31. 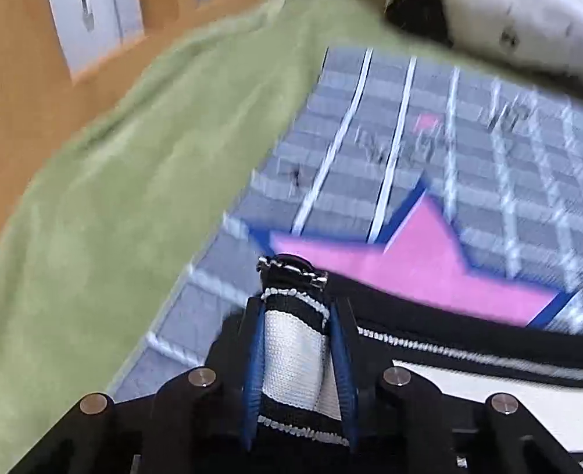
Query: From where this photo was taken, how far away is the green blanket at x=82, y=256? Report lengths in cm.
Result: 18.3 cm.
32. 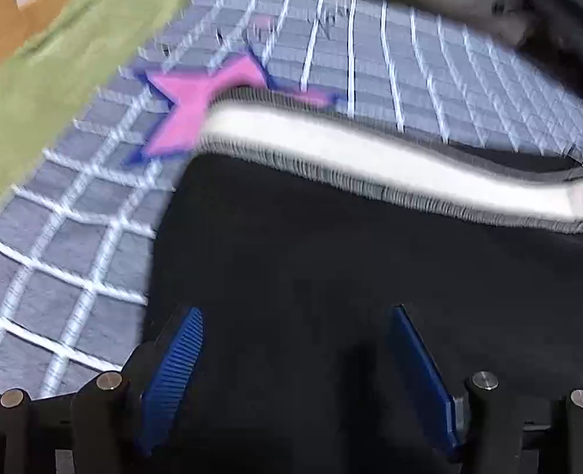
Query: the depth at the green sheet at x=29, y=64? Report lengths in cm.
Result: 26.9 cm.
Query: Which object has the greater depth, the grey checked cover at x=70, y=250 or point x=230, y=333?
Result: The grey checked cover at x=70, y=250.
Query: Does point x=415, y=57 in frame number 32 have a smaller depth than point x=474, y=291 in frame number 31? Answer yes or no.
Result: No.
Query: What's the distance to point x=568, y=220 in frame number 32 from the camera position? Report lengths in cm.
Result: 19.1 cm.
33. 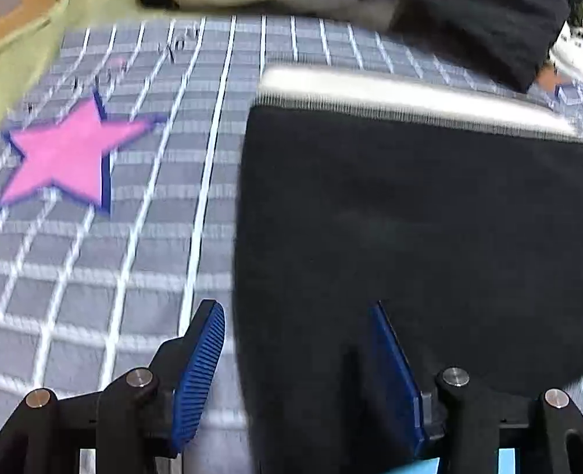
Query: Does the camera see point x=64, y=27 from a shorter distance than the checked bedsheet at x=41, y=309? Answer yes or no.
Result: No.
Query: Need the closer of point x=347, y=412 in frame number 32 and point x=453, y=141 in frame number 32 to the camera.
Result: Point x=347, y=412 in frame number 32.
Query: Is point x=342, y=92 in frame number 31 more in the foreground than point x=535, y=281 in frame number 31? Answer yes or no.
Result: No.
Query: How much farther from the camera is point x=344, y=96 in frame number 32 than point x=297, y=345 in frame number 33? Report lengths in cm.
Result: 13.9 cm.
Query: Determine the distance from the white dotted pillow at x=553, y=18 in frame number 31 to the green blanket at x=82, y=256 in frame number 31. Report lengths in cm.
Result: 50.3 cm.
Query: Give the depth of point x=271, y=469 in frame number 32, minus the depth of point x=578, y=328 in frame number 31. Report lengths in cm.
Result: -3.3 cm.
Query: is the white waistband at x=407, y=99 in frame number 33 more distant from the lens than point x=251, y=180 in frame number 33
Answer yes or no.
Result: Yes.
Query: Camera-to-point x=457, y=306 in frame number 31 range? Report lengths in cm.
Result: 16.1 cm.
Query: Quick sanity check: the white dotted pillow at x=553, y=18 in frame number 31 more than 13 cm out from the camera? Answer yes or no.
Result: Yes.
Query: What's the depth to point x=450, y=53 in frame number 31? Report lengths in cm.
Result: 40.0 cm.
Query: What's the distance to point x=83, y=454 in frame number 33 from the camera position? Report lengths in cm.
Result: 12.7 cm.
